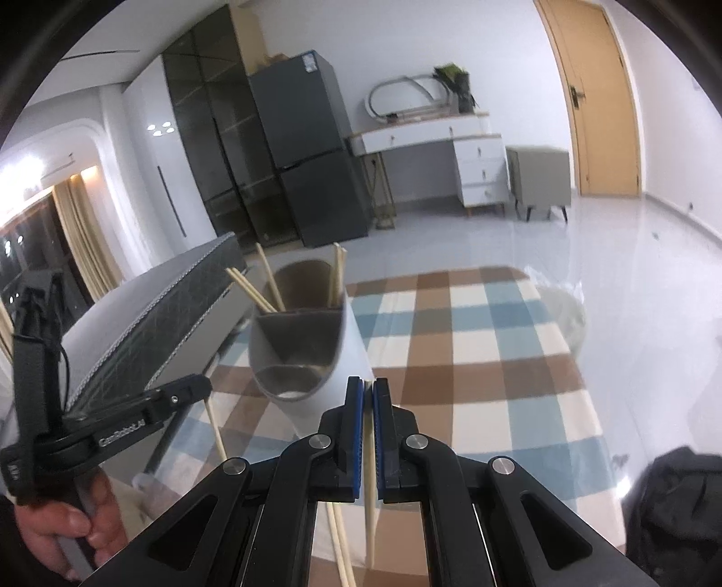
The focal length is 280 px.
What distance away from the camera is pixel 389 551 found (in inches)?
7.01

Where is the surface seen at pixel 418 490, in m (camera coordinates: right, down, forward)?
(0.014, 0.048, 0.065)

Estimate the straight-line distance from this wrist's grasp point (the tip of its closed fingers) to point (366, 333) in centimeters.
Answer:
31.7

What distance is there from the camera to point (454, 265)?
1.278m

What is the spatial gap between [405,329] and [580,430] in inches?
11.38

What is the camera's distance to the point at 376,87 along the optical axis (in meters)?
1.583

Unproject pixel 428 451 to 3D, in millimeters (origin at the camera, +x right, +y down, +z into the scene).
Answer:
(17, 40, 72)

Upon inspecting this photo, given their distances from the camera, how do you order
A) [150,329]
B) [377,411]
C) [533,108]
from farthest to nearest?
1. [533,108]
2. [150,329]
3. [377,411]

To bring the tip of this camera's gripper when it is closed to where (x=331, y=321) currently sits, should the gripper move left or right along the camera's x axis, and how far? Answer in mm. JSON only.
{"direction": "left", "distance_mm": 33}

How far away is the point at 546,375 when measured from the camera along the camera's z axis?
0.928 ft

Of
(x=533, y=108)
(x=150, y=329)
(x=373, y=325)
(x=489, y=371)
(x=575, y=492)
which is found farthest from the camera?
(x=533, y=108)

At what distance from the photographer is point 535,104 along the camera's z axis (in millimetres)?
1444

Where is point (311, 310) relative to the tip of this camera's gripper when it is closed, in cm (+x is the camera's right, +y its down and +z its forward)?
(-5.3, -3.9, 11.8)

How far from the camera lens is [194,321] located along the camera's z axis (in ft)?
2.888

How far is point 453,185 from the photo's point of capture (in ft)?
6.743

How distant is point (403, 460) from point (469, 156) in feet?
6.173

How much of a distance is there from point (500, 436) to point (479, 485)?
22.4 centimetres

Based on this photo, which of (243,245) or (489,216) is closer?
(489,216)

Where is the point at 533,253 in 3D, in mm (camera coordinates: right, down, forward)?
(825, -300, 1193)

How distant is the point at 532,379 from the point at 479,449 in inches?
4.39

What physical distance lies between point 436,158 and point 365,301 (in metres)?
1.959

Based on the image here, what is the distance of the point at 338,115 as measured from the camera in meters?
1.486

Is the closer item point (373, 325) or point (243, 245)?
point (373, 325)

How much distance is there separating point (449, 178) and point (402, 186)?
0.401 meters

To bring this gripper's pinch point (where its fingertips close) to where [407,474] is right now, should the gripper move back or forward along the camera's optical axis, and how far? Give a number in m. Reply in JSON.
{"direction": "back", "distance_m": 0.061}

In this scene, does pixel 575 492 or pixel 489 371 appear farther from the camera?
pixel 489 371

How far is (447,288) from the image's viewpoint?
49.1 centimetres
